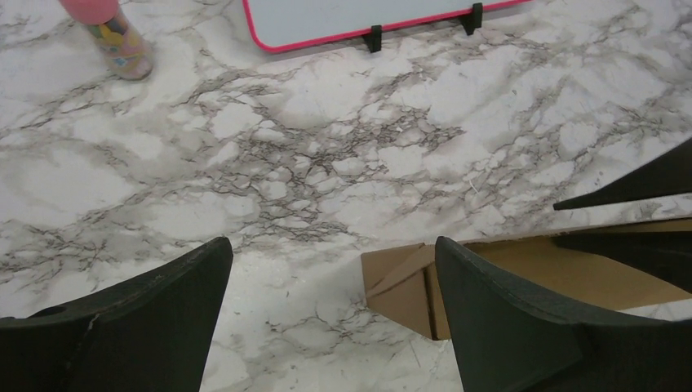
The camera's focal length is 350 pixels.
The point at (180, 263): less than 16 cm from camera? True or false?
True.
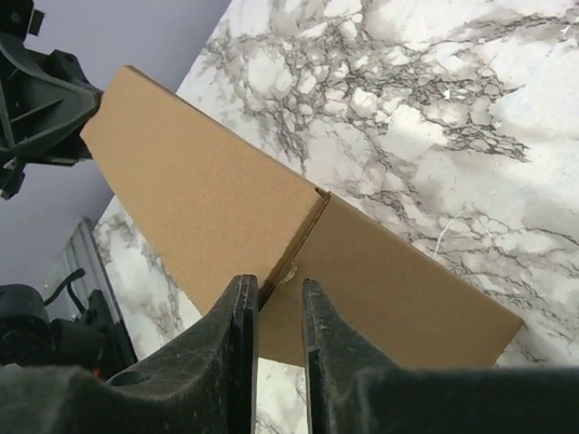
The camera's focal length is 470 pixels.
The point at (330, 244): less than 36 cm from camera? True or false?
True.
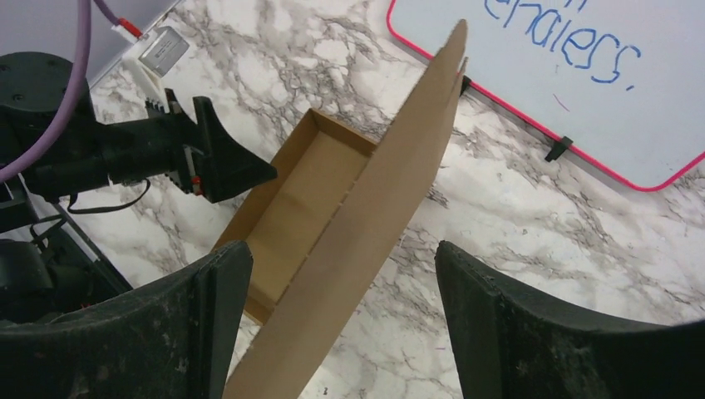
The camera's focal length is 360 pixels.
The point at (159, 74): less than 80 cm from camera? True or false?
True.
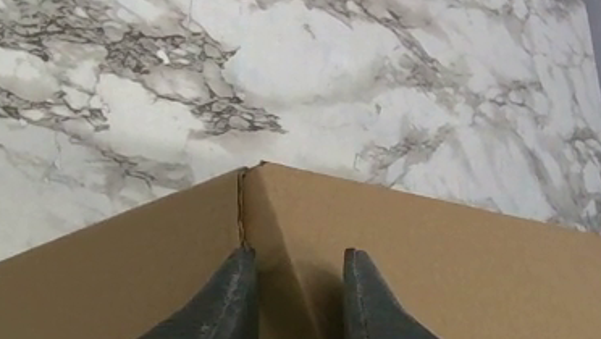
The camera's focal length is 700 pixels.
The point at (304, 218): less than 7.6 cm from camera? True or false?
False.
